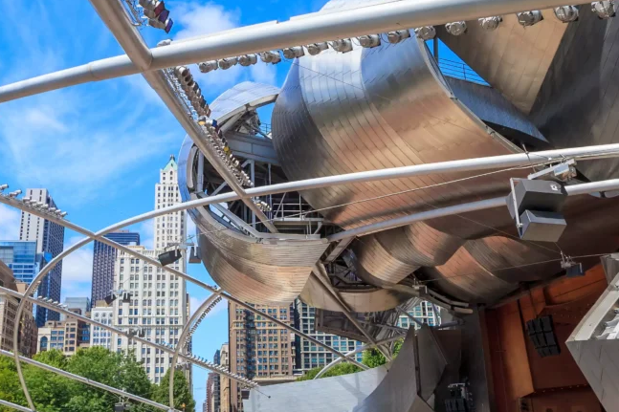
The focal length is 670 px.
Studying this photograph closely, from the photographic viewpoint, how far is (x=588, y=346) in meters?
10.7

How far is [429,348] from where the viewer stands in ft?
136

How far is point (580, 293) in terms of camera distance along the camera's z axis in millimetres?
31790

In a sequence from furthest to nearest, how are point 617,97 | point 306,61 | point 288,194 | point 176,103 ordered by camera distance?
1. point 288,194
2. point 306,61
3. point 617,97
4. point 176,103

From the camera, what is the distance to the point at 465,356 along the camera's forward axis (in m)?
42.1

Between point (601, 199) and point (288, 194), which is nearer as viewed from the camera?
point (601, 199)

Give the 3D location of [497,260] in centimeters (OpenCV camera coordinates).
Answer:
(884, 261, 3237)

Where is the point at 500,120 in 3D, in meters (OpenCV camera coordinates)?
(6.76, -3.04, 24.32)

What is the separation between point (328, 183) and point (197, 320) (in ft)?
95.0

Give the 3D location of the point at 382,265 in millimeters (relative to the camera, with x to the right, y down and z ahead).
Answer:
(3853, 3244, 36566)

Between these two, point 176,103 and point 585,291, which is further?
point 585,291

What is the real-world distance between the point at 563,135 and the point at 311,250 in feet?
42.9

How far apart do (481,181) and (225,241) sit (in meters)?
13.2

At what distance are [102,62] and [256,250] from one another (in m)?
23.3

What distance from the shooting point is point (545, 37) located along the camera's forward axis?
22234 mm

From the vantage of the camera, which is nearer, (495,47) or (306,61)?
(495,47)

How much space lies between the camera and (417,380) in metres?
40.1

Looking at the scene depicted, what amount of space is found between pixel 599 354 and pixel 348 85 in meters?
17.0

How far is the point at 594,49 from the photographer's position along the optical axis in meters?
20.6

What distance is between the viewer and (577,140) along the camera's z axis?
22.6 metres

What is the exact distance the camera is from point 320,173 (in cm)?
3096

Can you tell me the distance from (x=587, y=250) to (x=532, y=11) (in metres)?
23.5

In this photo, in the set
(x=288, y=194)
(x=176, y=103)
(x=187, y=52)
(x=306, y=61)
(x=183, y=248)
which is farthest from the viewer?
(x=183, y=248)
